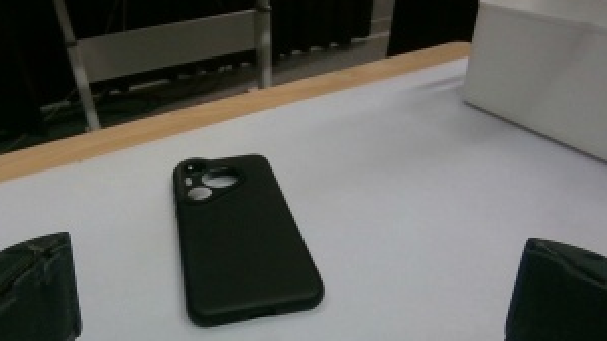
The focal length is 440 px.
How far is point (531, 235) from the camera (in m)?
0.29
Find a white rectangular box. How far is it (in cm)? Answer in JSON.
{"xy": [573, 71], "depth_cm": 34.1}
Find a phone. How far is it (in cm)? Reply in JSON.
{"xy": [251, 271], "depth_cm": 25.5}
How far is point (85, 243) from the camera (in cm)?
29.4
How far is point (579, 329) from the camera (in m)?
0.07
